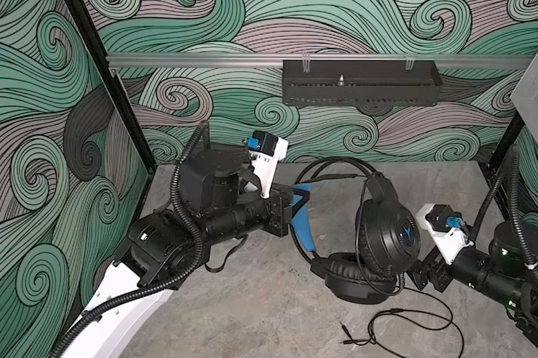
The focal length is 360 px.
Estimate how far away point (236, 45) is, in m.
0.97
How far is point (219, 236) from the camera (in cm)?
47.1
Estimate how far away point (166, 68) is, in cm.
102.4
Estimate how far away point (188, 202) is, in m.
0.43
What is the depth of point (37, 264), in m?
0.76
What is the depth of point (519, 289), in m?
0.48
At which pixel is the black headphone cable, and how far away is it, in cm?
(370, 341), 85.4 cm
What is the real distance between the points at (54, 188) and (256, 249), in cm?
50.5
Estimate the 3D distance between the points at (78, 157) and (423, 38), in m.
0.94
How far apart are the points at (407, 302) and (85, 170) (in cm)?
89.2
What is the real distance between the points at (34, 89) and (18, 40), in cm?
9.5
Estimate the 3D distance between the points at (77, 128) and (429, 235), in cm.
86.5
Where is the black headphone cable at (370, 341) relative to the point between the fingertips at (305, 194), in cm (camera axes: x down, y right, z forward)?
34.9, 15.3, 24.8
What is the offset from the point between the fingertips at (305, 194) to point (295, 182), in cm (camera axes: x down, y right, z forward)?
-1.9, -1.6, -2.6
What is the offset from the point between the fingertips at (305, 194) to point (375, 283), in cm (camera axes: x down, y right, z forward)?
11.4, 9.0, -14.3
